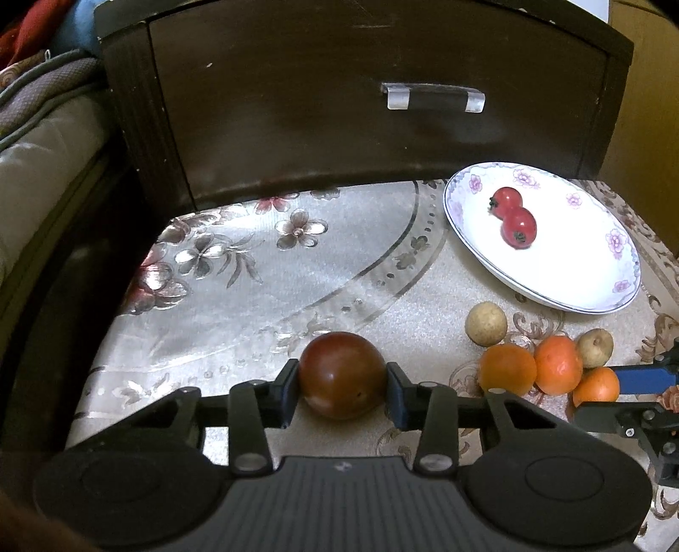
distance camera point [238, 406]
A rough figure will do. -> 9 cm
In this image, which is closer: point [441, 258] or point [200, 202]? -> Point [441, 258]
What distance separates point [124, 351] from the camera? A rough figure will do. -> 17 cm
Between point [498, 499] and point [517, 329], which is at greater depth? -> Point [517, 329]
I want to know how far point [362, 229] is from the camera. A rough figure will do. -> 25 cm
